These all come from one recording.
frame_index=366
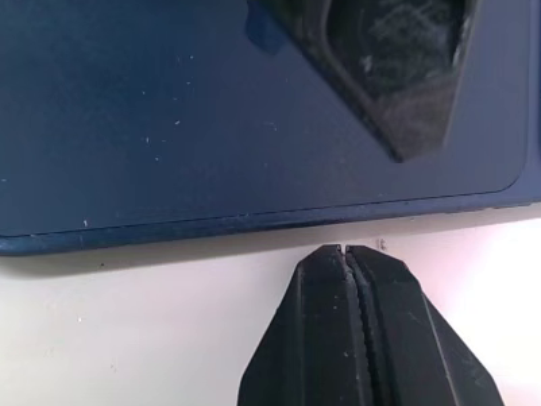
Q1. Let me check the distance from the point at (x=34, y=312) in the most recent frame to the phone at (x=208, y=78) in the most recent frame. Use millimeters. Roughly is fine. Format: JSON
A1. {"answer_mm": 55}

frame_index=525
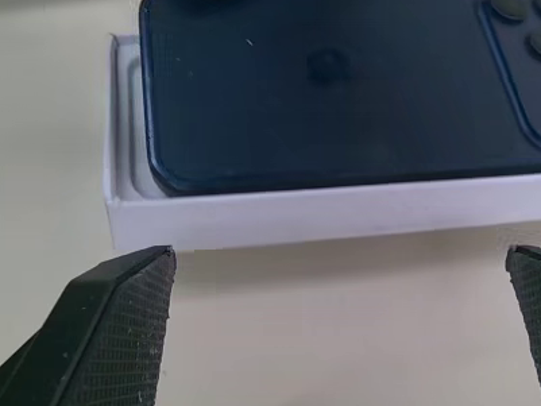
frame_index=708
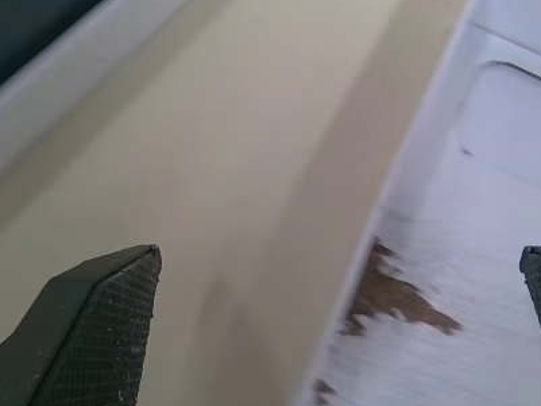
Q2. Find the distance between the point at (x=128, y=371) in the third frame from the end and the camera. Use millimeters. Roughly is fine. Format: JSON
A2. {"answer_mm": 104}

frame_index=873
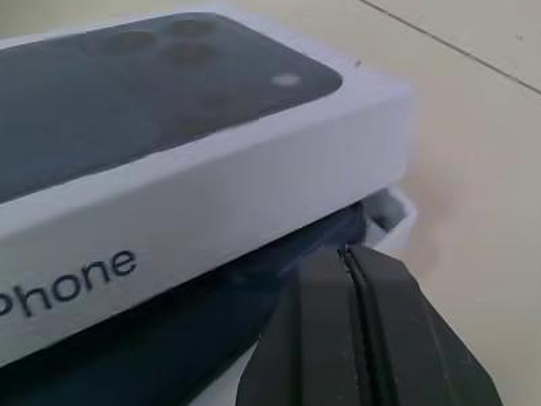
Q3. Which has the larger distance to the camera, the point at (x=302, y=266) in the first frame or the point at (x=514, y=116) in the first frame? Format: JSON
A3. {"answer": "point at (x=514, y=116) in the first frame"}

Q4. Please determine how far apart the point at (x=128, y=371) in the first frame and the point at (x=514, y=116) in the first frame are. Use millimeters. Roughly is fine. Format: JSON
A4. {"answer_mm": 107}

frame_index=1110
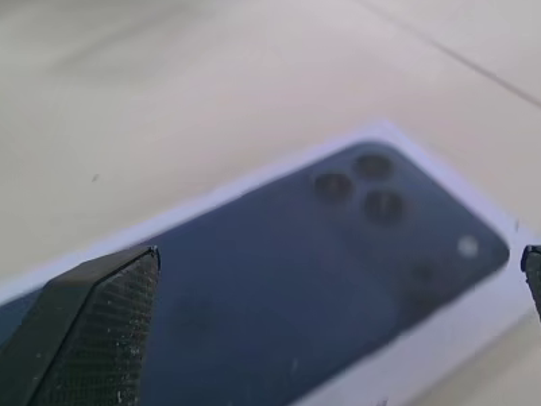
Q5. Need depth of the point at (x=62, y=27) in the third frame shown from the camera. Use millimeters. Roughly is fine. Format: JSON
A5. {"answer_mm": 157}

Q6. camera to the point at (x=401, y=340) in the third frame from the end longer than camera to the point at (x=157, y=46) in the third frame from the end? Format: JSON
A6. {"answer": false}

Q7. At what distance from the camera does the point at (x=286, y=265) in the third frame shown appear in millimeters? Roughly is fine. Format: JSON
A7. {"answer_mm": 133}

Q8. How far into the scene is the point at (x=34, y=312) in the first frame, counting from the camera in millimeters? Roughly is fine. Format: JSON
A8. {"answer_mm": 101}

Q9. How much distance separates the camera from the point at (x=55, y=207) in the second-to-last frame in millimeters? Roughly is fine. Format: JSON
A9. {"answer_mm": 98}

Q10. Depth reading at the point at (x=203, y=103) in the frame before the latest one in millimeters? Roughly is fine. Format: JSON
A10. {"answer_mm": 124}

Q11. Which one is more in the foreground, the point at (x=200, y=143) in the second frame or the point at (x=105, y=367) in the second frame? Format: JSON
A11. {"answer": "point at (x=105, y=367) in the second frame"}

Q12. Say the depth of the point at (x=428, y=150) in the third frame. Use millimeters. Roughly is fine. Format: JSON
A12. {"answer_mm": 160}

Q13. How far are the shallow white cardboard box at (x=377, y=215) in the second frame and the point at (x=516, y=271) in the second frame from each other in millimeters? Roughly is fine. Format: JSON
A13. {"answer_mm": 54}

